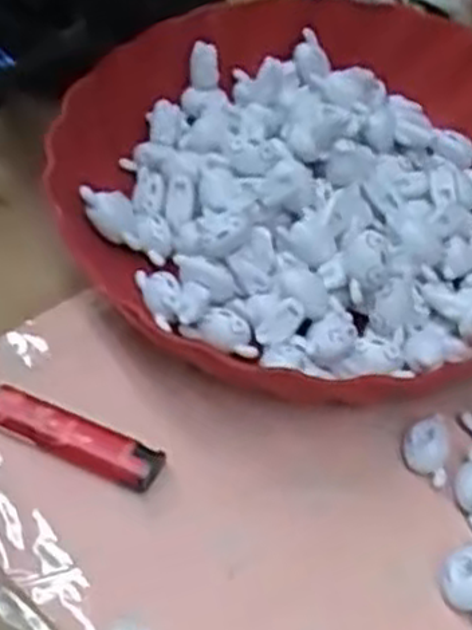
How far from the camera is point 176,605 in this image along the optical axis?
0.33 metres

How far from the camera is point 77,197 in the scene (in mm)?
431

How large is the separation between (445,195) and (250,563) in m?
0.21

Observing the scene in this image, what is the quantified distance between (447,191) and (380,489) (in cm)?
16.2

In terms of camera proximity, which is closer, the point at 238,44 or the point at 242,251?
the point at 242,251

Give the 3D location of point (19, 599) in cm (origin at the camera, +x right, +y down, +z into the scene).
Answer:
(-7.9, 10.4, 33.1)

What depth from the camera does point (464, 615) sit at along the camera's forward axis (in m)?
0.32

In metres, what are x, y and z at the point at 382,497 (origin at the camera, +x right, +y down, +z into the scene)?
(0.059, 0.073, 0.359)

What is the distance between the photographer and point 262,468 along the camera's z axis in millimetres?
369

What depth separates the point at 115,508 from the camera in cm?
35.9

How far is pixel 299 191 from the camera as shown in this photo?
42.7cm

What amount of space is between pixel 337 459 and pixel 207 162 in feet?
0.52

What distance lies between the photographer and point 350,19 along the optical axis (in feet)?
1.69

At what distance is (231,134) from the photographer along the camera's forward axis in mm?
460

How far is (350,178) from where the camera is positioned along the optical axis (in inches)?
17.73

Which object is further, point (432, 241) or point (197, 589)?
point (432, 241)

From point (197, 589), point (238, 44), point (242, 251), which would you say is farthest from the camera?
point (238, 44)

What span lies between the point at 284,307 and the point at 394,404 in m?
0.06

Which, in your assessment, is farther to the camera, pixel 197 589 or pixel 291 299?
pixel 291 299

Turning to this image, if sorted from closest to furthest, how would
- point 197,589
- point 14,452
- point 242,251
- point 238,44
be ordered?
1. point 197,589
2. point 14,452
3. point 242,251
4. point 238,44

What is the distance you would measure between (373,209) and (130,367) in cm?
14.1

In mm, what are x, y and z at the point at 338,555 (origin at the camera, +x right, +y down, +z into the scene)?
(39, 91, 340)

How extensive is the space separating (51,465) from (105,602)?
0.07m
